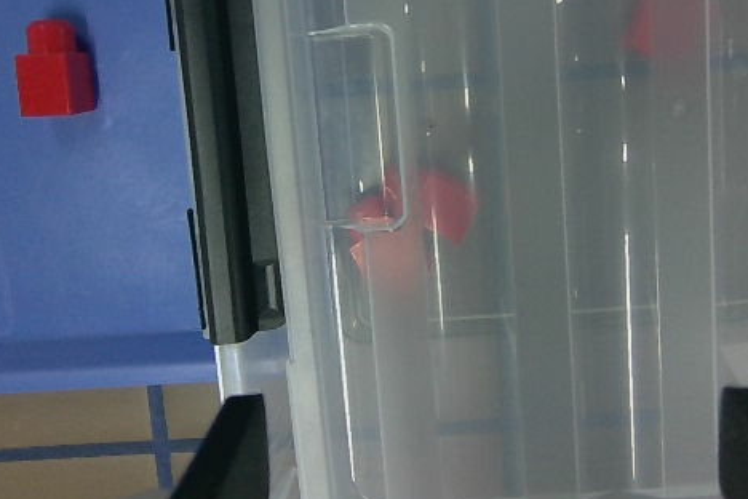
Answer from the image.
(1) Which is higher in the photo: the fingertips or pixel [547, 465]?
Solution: the fingertips
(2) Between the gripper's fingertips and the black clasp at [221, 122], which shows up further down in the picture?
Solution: the gripper's fingertips
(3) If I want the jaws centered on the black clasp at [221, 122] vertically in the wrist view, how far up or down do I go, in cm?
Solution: 5.0 centimeters up
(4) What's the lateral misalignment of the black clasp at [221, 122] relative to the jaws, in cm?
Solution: 9.4 centimeters to the left
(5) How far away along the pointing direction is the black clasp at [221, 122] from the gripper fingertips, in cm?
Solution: 12.9 centimeters
